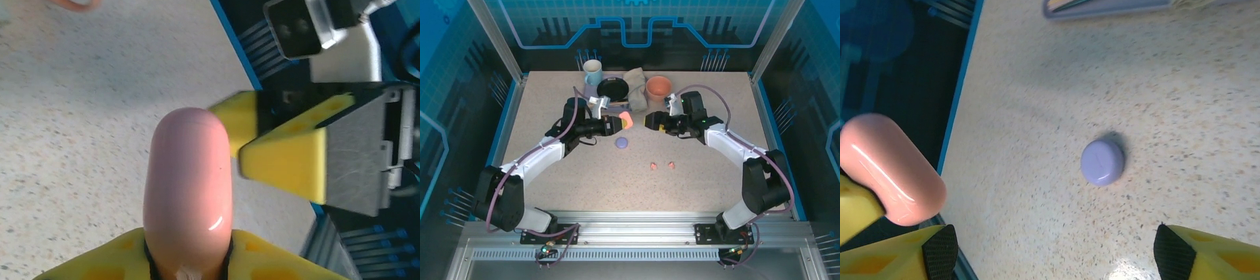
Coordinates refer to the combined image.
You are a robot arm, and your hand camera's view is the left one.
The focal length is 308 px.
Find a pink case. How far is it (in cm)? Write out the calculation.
Location: (187, 207)
Edges: (143, 208), (232, 208)
Span in the image = 232 - 143 = 89 px
Physical span ~ 2.0 cm
Distance from the camera = focal length * physical span / span in the image = 308 * 2.0 / 89 = 6.9 cm
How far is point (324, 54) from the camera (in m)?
0.204
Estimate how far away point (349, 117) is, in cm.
13.5
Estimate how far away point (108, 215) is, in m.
0.305
